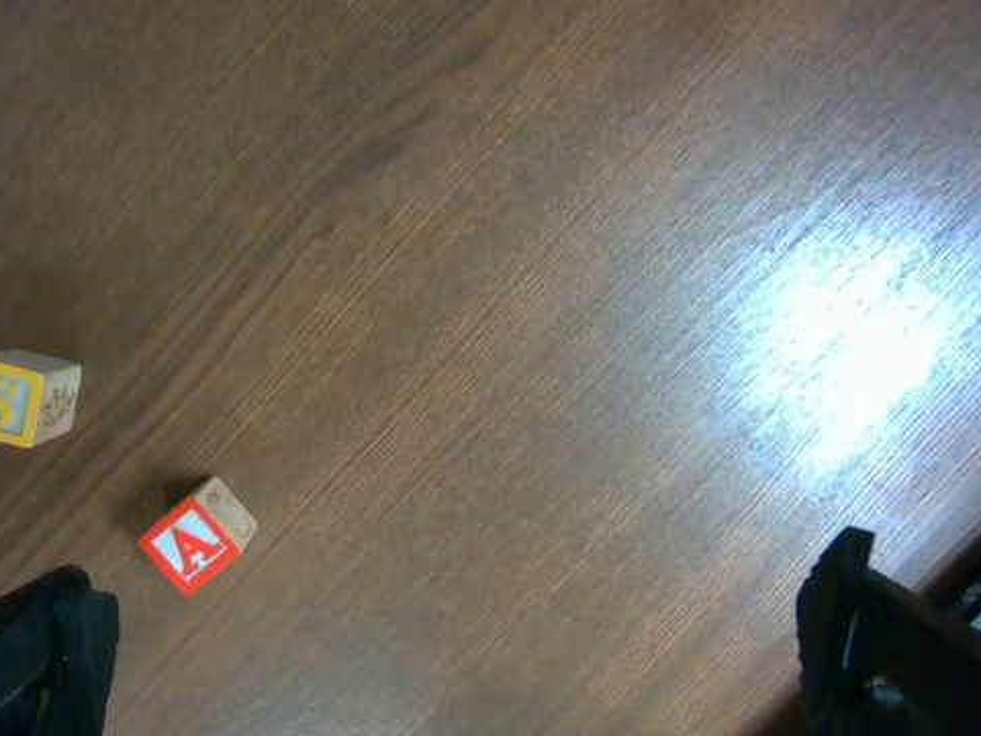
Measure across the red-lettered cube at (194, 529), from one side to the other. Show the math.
Actual span ~ 3.1 cm
Edges: (174, 507), (225, 565)
Span in pixels = sqrt((225 - 174)**2 + (565 - 507)**2) = 77 px
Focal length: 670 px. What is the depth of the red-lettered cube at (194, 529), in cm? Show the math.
Distance = focal length * actual span / span in pixels = 670 * 3.1 / 77 = 27.0 cm
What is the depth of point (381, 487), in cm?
29.3
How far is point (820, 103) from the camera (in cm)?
27.8
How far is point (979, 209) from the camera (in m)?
0.285
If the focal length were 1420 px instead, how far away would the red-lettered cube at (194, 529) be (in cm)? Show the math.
Distance = focal length * actual span / span in pixels = 1420 * 3.1 / 77 = 57.2 cm
